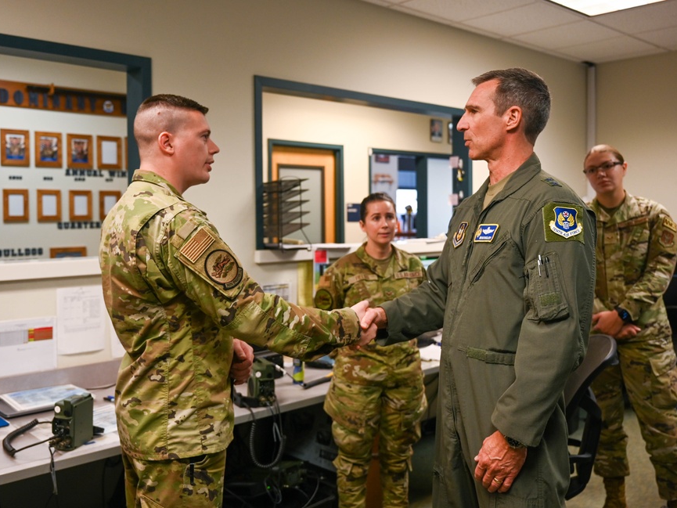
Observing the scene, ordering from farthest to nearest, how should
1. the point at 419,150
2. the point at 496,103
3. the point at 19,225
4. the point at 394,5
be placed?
the point at 419,150
the point at 19,225
the point at 394,5
the point at 496,103

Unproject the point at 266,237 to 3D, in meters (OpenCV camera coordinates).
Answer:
(-0.38, -0.09, 3.30)

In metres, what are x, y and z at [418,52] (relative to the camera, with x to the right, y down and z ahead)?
(0.51, -1.29, 4.02)

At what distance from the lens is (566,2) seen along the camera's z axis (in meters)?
3.71

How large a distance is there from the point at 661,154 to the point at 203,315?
4636 mm

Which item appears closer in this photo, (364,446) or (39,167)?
(364,446)

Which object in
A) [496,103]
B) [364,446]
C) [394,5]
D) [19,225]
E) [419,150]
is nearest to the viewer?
[496,103]

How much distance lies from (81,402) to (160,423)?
0.57 meters

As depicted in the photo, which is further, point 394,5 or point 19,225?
point 19,225

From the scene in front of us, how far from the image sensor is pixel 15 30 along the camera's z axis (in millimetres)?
2479

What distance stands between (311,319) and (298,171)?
4188 mm

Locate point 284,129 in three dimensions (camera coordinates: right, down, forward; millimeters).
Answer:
(-485, -1119, 5630)

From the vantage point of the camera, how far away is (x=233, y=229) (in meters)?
3.18

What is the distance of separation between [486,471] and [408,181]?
23.7ft

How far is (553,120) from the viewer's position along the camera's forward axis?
5.06 metres

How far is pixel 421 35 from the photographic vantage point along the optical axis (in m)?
4.03

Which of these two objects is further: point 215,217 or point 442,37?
point 442,37

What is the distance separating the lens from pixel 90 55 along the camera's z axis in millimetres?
2664

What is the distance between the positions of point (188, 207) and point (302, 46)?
6.56ft

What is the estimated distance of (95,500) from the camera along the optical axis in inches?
117

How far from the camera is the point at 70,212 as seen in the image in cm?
468

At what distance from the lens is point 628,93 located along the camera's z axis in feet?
17.2

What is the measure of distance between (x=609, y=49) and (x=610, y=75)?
19.7 inches
